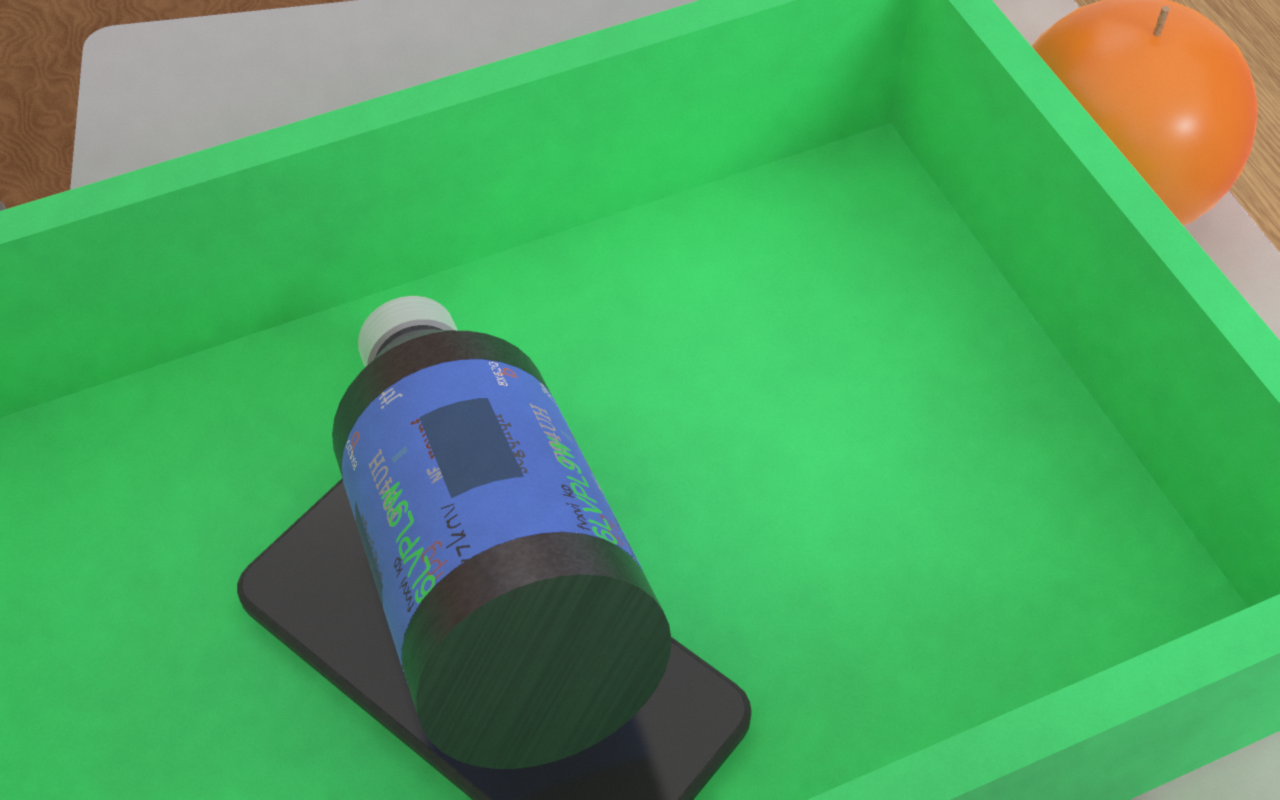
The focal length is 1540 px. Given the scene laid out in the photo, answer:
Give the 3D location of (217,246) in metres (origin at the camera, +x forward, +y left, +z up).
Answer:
(0.468, 0.128, 0.047)

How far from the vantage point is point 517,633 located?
35.0 centimetres

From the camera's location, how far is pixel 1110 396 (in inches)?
18.78

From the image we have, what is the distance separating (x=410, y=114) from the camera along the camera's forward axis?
461 mm

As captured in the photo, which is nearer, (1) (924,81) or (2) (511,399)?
(2) (511,399)

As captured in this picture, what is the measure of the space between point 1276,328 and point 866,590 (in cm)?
17.4

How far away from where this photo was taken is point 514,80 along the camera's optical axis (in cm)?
46.9

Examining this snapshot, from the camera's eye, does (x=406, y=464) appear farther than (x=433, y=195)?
No

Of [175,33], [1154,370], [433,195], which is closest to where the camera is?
[1154,370]

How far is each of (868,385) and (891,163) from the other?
9.8 centimetres

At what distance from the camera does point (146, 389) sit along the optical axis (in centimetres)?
49.2

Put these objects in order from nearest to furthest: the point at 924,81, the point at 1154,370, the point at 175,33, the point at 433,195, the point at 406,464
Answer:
the point at 406,464 → the point at 1154,370 → the point at 433,195 → the point at 924,81 → the point at 175,33

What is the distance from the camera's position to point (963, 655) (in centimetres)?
43.7

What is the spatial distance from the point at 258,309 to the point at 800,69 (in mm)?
195

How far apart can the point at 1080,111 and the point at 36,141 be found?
63.3cm

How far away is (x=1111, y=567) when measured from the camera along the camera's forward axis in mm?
453

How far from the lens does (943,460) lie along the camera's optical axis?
18.67 inches

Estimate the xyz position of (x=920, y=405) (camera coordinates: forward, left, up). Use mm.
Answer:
(486, -89, -2)

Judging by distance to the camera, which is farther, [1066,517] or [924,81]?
[924,81]

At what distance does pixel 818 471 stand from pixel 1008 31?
14.9cm

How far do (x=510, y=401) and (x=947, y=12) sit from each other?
20.3cm

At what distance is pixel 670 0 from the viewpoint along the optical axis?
1.969ft

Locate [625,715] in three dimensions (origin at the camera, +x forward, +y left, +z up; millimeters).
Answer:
(380, 4, -78)
